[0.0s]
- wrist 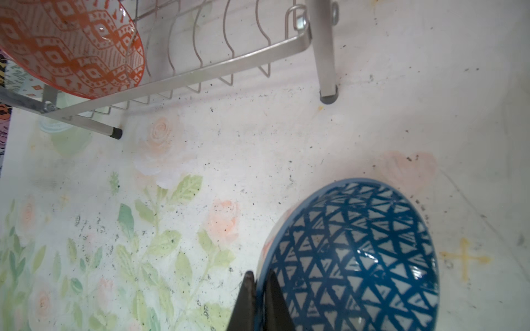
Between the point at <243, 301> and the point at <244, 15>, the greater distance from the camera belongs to the point at <244, 15>.
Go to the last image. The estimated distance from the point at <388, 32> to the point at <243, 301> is 220 millimetres.
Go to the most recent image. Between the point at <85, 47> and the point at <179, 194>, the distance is 185 millimetres.
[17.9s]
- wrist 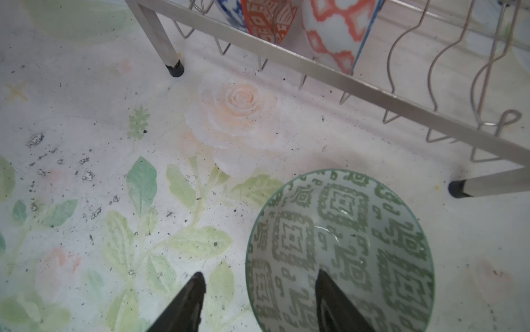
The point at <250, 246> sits 122 millimetres from the camera.
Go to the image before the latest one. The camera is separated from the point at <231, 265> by 197 millimetres.
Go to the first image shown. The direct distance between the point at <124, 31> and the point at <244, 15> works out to 140 millimetres.
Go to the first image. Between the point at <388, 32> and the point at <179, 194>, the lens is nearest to the point at <388, 32>.
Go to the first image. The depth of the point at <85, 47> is 208 millimetres.
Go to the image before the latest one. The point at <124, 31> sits 214 millimetres from the camera.
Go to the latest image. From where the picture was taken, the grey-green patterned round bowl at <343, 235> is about 165 millimetres away.
